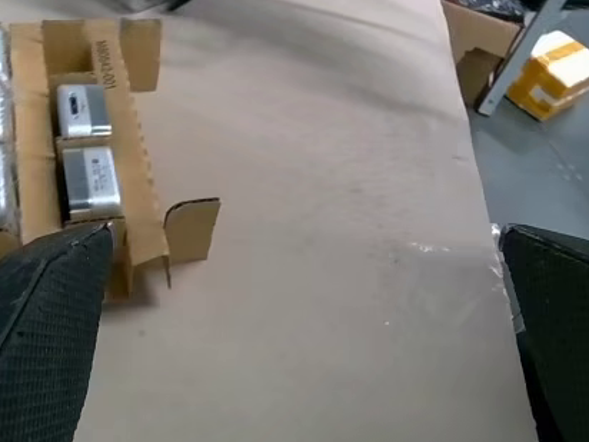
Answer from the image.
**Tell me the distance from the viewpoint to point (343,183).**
355 millimetres

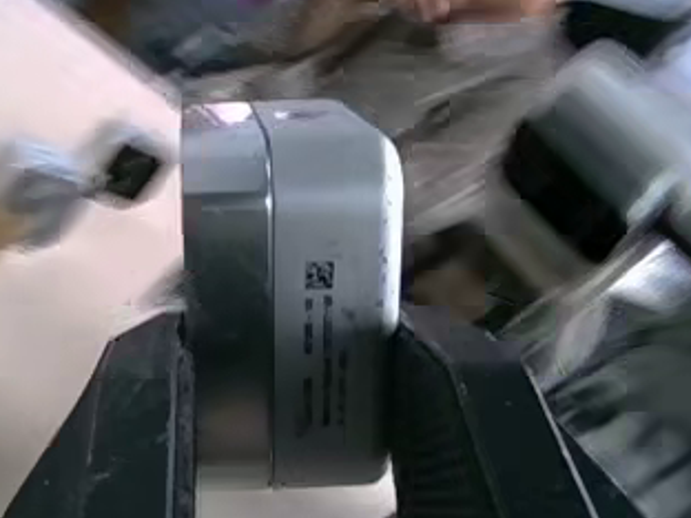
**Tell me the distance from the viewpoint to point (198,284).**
92 millimetres

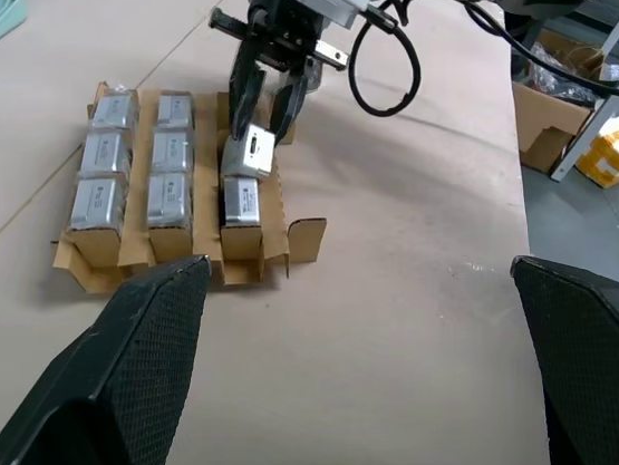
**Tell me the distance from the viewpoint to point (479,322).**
315 millimetres

